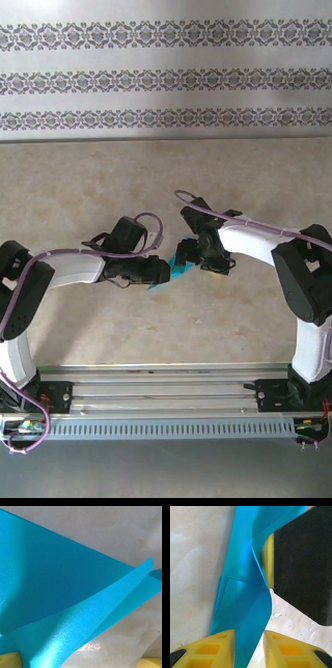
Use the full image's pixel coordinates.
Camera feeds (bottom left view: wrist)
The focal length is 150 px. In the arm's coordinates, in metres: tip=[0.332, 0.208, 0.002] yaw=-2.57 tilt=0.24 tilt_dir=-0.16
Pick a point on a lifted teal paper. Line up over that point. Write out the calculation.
Lifted teal paper: pixel (39, 584)
Going straight down, the gripper lands at: (87, 660)
Error right in the picture ≈ -0.023 m
Error up in the picture ≈ 0.047 m
Picture right, in the arm's axes = (cos(yaw), sin(yaw)) = (cos(-2.57), sin(-2.57)) = (-0.841, -0.541)
Picture up, in the arm's axes = (-sin(yaw), cos(yaw)) = (0.541, -0.841)
Move = error right * picture right + error up * picture up = -0.023 * (-0.841, -0.541) + 0.047 * (0.541, -0.841) = (0.045, -0.027) m
Goal = tip + move = (0.332, 0.208) + (0.045, -0.027) = (0.377, 0.181) m
Distance to move = sqrt(0.045^2 + (-0.027)^2) = 0.052 m
Lined up already (within 0.02 m)? 0.052 >= 0.02, so no
